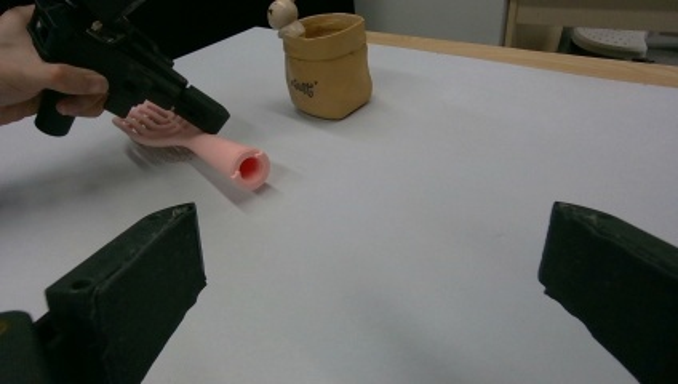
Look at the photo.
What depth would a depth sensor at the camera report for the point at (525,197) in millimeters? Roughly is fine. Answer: 213 mm.
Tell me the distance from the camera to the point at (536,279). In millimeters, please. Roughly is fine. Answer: 170 mm.
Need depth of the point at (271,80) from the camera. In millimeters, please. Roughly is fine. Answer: 440 mm.
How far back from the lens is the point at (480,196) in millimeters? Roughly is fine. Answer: 221 mm.
